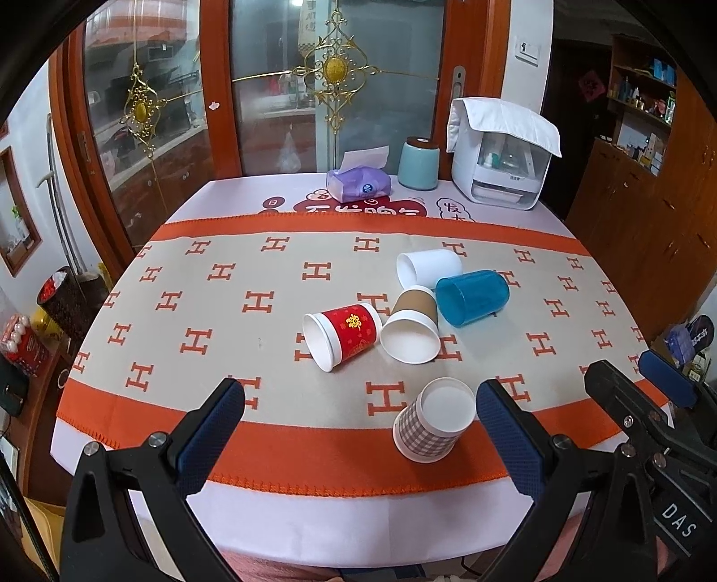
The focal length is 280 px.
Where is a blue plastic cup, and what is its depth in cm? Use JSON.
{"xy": [466, 297], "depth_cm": 34.4}
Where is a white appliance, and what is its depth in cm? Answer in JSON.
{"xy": [501, 144], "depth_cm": 55.5}
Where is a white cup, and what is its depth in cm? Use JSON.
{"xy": [421, 267], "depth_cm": 38.6}
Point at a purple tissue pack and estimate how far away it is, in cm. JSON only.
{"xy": [362, 182], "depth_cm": 60.4}
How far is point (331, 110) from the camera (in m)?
0.650
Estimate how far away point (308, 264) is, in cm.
46.1
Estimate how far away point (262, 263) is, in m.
0.462
